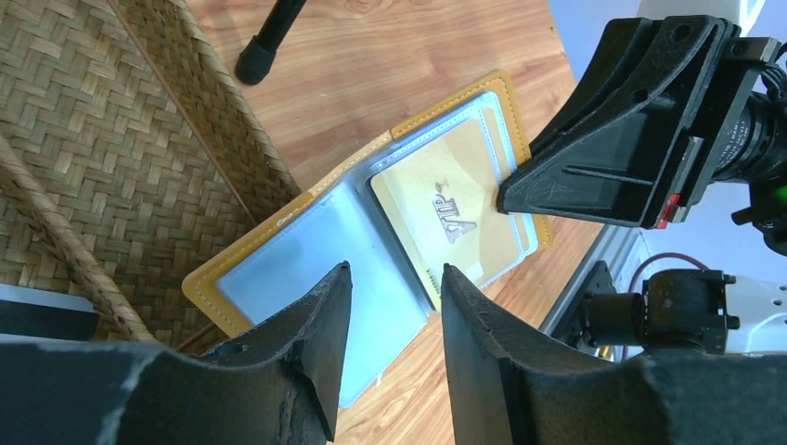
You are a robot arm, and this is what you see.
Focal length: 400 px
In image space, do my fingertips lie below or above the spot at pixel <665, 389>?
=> Above
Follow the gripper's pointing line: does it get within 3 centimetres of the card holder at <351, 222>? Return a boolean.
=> True
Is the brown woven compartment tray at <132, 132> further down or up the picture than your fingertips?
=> Up
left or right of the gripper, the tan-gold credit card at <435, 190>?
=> Right
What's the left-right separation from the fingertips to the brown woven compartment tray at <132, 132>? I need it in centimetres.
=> 13.6 centimetres left
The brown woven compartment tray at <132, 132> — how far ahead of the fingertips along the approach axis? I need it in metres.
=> 0.084 metres
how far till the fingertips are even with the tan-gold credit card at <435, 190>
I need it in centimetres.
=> 4.2 centimetres
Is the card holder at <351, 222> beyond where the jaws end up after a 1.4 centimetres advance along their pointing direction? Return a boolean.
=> True
